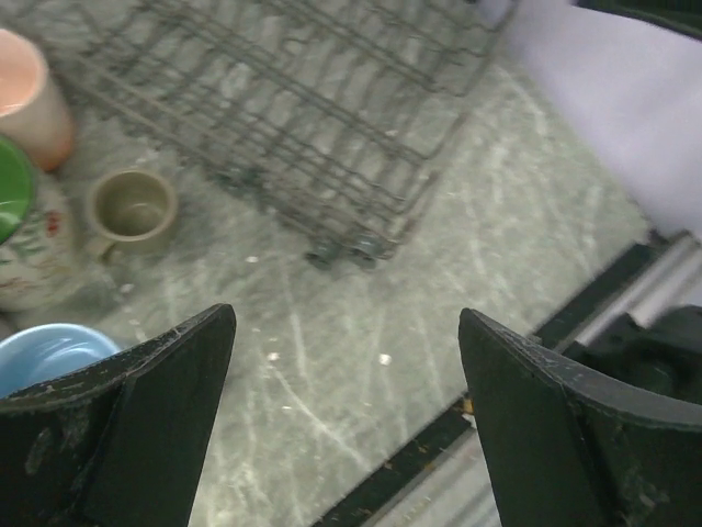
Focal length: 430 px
What distance is there between the spot at pixel (192, 433) and the spot at pixel (432, 208)? In cm, please. Format: JSON
=> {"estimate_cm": 41.8}
Of the spot at pixel (192, 433) and the spot at pixel (342, 326), which has the smaller depth? Format: JSON
=> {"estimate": "spot at pixel (192, 433)"}
Does the spot at pixel (432, 208) appear closer to the camera than the spot at pixel (558, 388) in this picture? Format: JSON
=> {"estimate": false}
The spot at pixel (181, 261) vs the spot at pixel (89, 213), which is nearer the lens? Format: JSON
=> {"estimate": "spot at pixel (89, 213)"}
How far is the spot at pixel (342, 326) to the spot at pixel (698, 373)? In cm, please. Format: JSON
=> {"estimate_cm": 29.1}
Quick check: how far is the spot at pixel (181, 261) from the spot at pixel (558, 388)? In cm, please. Format: JSON
=> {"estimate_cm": 37.0}
